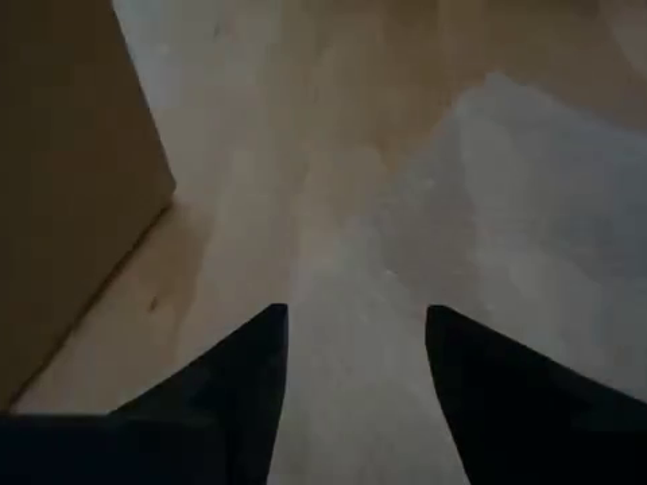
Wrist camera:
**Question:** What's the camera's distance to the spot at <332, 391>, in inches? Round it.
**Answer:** 6 inches

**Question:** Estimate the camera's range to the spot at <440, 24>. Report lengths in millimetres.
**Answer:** 329 millimetres

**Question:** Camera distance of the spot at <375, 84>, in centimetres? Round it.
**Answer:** 28 centimetres

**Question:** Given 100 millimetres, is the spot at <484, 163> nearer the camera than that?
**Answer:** no

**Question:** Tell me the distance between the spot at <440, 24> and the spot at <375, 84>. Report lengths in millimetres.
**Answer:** 96 millimetres

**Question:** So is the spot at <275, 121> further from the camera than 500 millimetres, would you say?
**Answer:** no

